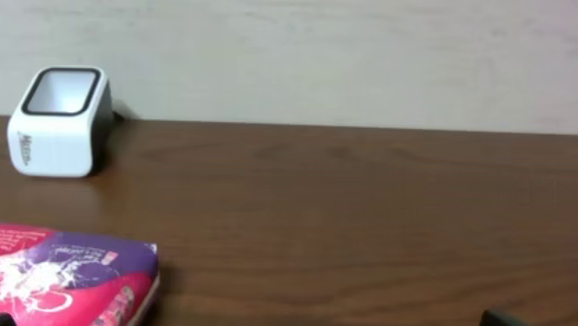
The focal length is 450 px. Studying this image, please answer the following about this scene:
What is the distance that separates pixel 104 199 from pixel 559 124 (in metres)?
0.573

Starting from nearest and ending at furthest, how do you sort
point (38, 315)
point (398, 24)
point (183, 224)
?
point (38, 315)
point (183, 224)
point (398, 24)

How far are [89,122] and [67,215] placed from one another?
9.8 cm

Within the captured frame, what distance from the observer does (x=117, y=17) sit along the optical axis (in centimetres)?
53.9

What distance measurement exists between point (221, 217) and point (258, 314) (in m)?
0.122

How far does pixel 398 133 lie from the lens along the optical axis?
0.600m

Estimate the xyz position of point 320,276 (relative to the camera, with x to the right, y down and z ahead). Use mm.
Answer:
(24, 87, 345)

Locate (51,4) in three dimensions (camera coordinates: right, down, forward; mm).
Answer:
(-288, -192, 529)

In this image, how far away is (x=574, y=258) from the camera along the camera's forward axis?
1.273ft

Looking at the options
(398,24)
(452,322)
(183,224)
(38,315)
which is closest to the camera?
(38,315)

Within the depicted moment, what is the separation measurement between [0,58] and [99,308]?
0.476m

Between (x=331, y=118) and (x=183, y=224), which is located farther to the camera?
(x=331, y=118)

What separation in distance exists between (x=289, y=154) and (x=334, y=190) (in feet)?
0.292

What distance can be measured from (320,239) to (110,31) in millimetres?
373

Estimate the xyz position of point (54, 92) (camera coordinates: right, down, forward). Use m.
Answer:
(-0.257, -0.078, 0.473)

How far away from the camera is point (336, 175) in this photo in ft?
1.609

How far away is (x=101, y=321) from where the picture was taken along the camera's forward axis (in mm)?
223

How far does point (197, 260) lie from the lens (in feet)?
1.156

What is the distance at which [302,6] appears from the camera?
544 mm

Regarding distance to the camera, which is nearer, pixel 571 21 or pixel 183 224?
pixel 183 224

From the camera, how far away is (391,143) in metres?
0.572

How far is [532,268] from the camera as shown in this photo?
373mm
